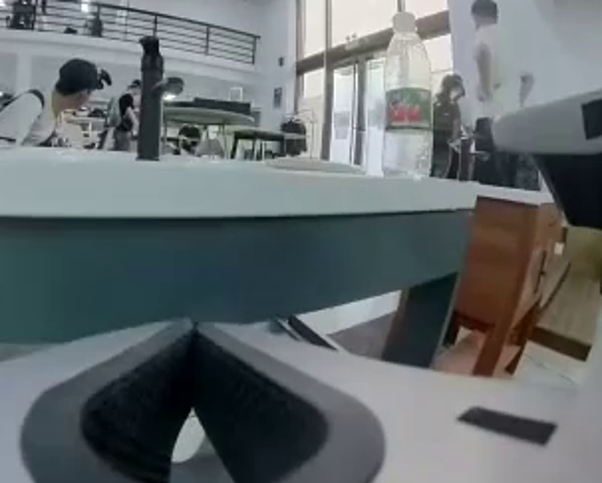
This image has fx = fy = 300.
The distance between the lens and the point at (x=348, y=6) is 476 cm.
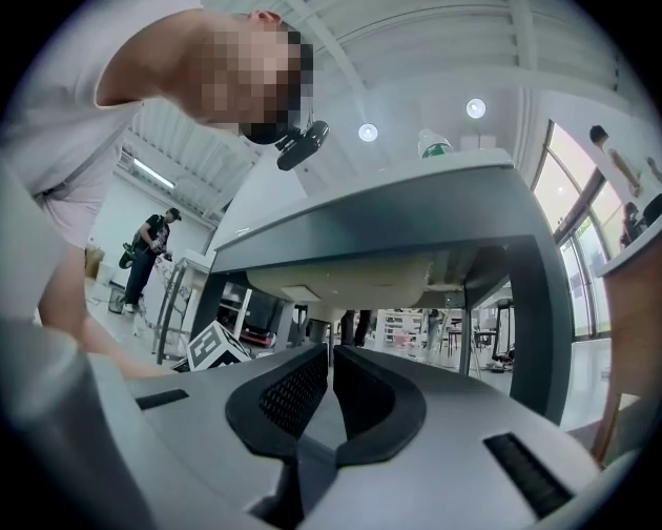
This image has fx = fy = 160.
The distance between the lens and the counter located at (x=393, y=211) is 13 cm.
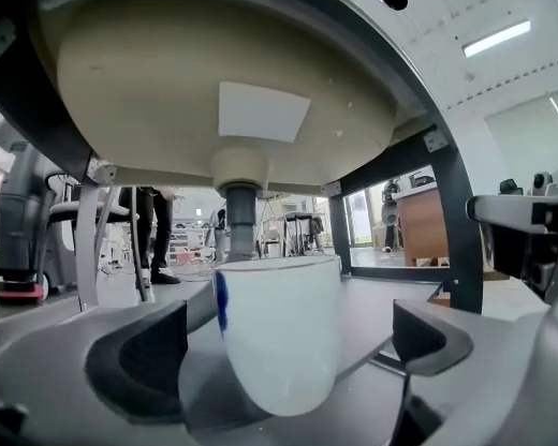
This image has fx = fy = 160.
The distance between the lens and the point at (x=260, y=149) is 20 cm.
